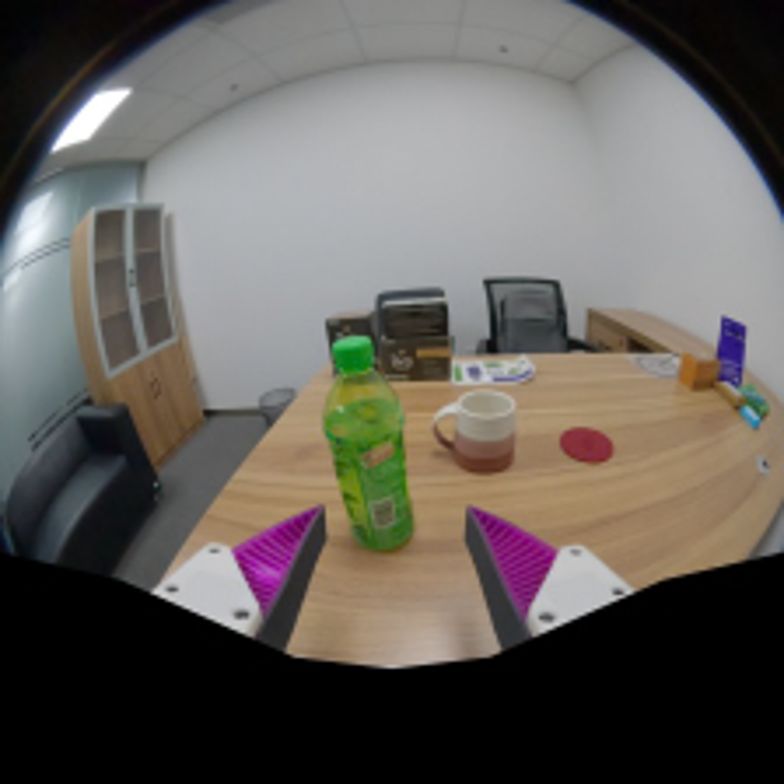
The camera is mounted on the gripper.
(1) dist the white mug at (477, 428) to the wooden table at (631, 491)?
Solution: 22.0 centimeters
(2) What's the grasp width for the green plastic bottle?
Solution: 5.4 centimeters
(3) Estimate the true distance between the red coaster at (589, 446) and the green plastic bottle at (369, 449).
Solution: 33.2 centimeters
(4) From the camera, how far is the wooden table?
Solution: 26.7 centimeters
